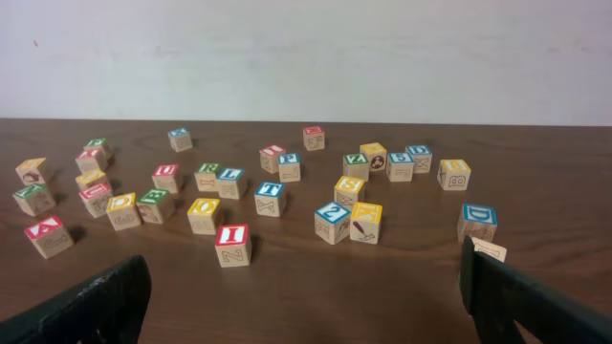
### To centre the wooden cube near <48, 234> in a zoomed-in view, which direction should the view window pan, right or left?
left

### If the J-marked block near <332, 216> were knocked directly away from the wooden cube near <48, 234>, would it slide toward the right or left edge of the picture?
right

